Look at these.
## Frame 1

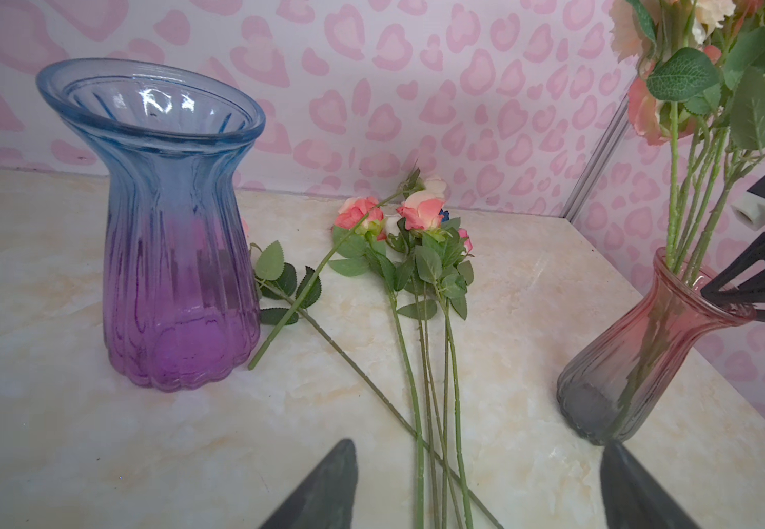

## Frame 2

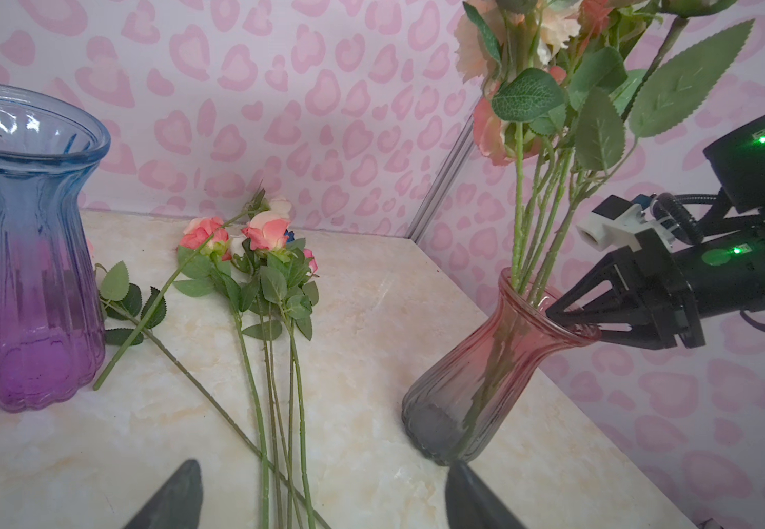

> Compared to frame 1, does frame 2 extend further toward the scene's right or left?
right
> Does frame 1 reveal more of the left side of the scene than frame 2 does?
yes
